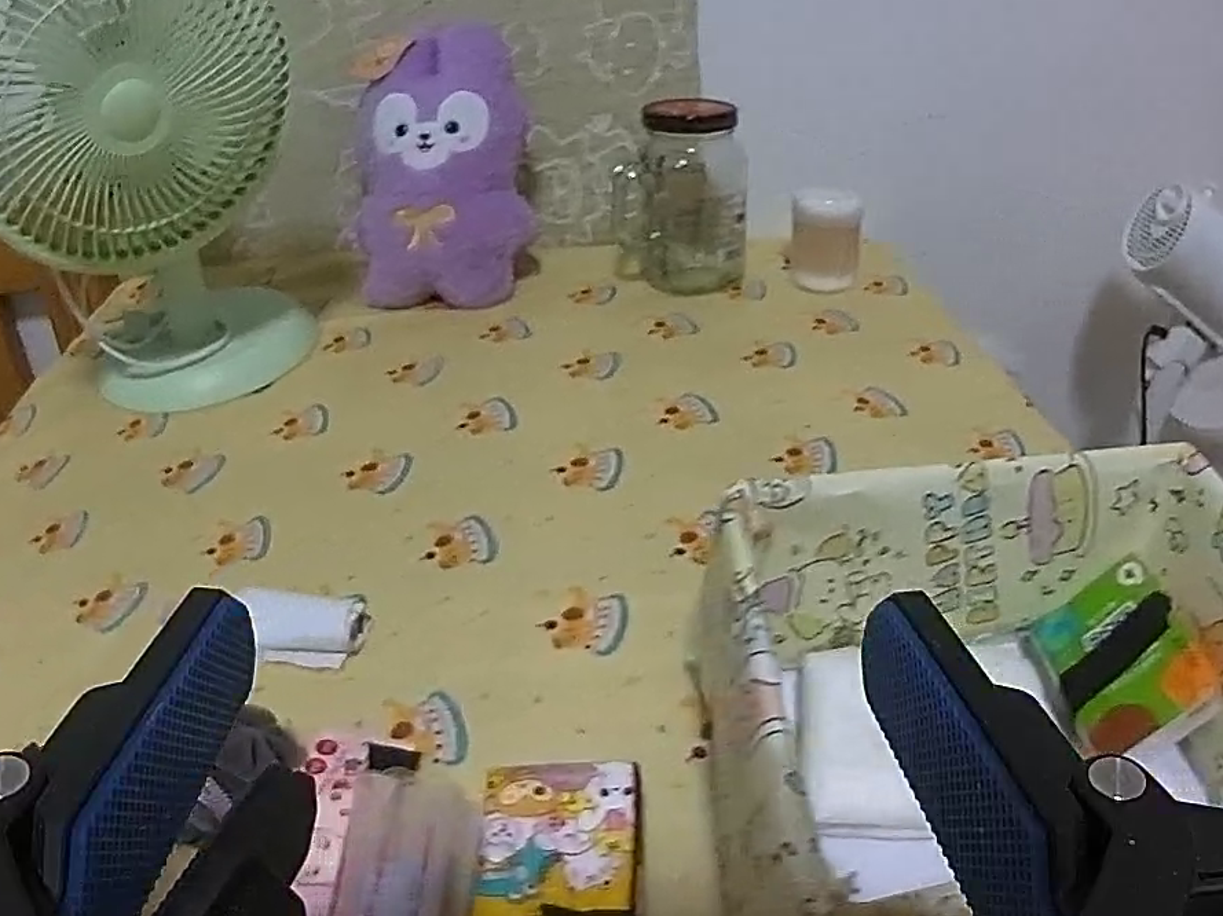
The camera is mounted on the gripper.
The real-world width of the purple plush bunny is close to 121 millimetres.
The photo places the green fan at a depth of 392 millimetres.
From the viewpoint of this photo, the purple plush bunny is 614 millimetres away.
